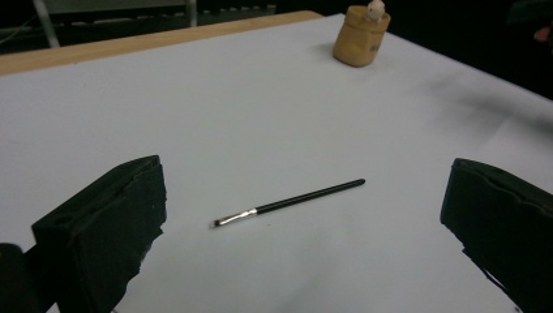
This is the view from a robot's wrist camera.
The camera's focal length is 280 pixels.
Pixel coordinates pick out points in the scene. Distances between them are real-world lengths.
Report the point-to-point distance between the spot at pixel (530, 140) and the spot at pixel (149, 14). 230.2cm
What's the camera depth reading for the spot at pixel (424, 76)? 50.3cm
How far off is the spot at pixel (141, 185) from whoever took this picture? 7.4cm
The spot at pixel (141, 185) to the spot at pixel (385, 67), how far? 51.4cm
How far is the spot at pixel (385, 67) from where the picture was taken? 50.3cm
How much distance separates the camera from the spot at pixel (431, 85)? 48.0cm
What's the distance from my viewpoint to the spot at pixel (149, 14)? 202.9cm
